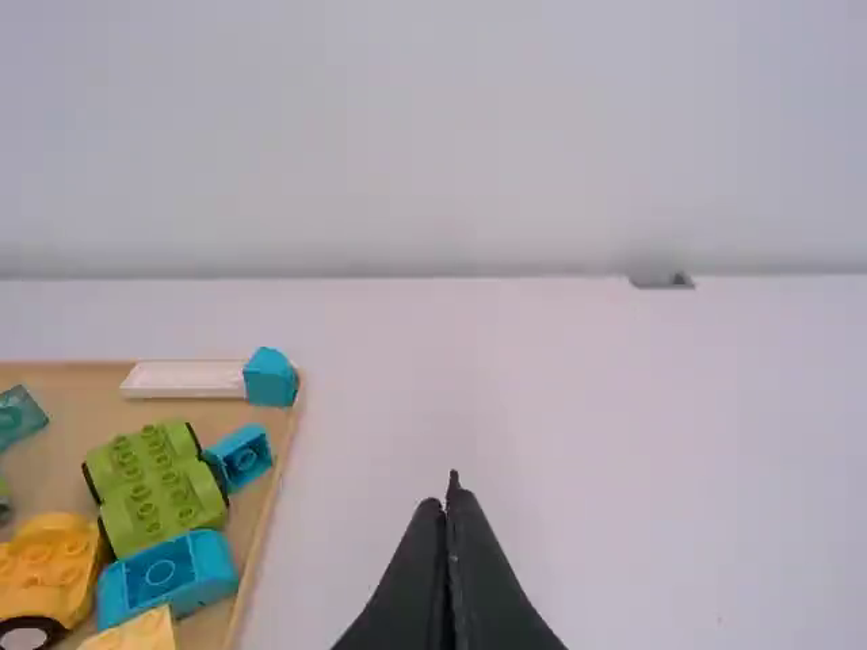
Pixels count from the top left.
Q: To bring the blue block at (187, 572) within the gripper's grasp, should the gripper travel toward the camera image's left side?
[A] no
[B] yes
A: B
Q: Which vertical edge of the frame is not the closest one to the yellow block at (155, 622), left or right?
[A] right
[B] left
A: A
